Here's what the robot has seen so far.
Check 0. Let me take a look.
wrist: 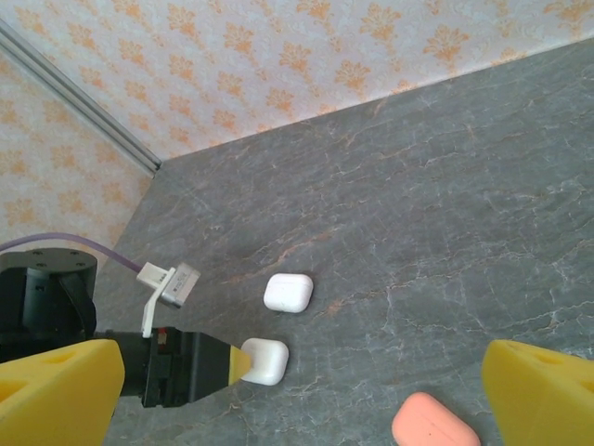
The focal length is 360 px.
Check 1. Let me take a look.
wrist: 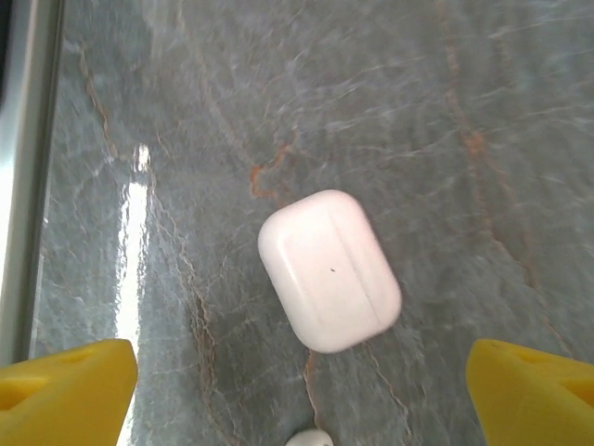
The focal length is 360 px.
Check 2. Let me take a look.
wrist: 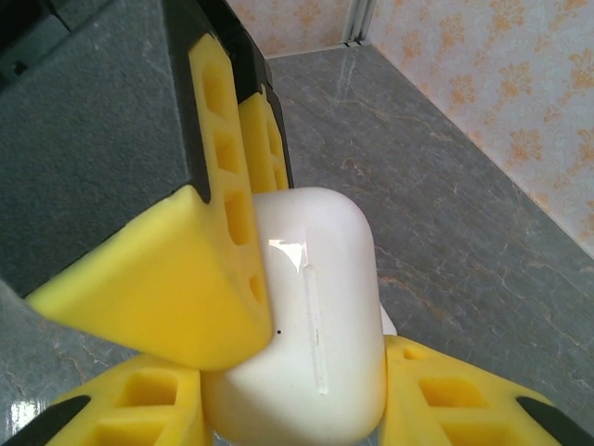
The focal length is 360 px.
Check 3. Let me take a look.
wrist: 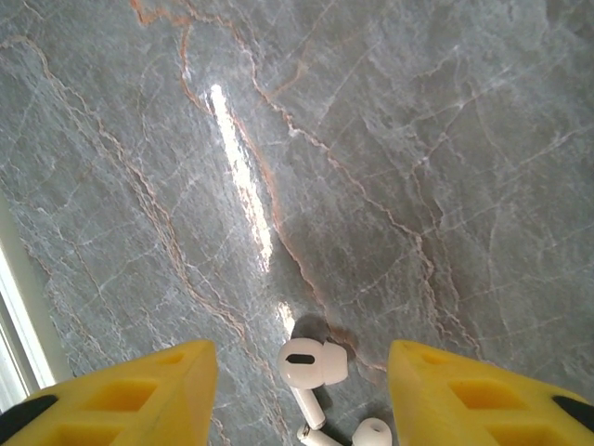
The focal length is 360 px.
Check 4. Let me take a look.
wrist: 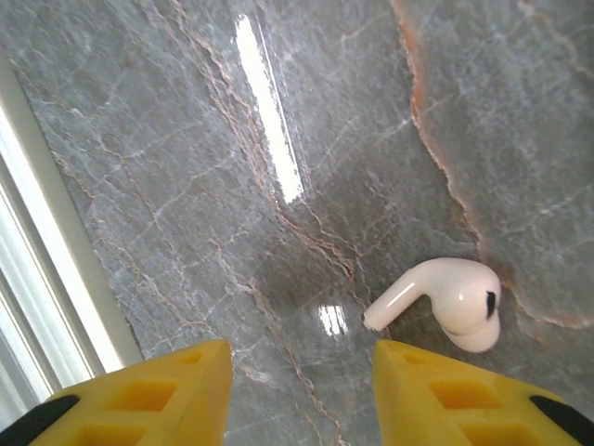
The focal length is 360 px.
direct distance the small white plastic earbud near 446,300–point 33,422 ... 79 mm
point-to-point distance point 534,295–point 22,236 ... 164 mm
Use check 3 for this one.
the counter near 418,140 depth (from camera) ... 102 mm
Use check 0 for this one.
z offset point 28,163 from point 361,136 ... 174 mm
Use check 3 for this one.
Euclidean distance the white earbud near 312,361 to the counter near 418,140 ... 74 mm
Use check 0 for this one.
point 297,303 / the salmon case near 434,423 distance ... 178 mm
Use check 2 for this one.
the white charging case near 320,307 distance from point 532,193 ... 588 mm
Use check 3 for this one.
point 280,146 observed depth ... 113 mm
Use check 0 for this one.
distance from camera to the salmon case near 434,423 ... 265 mm
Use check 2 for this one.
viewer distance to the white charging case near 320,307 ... 75 mm
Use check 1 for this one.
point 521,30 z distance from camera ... 178 mm
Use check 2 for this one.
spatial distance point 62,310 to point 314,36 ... 806 mm
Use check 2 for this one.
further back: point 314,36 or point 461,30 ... Point 314,36
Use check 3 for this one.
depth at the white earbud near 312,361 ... 114 mm
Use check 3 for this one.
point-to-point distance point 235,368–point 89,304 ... 66 mm
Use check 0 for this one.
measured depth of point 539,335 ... 280 mm
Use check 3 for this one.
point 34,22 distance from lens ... 127 mm
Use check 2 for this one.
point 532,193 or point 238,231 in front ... Point 238,231
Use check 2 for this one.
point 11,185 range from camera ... 58 mm
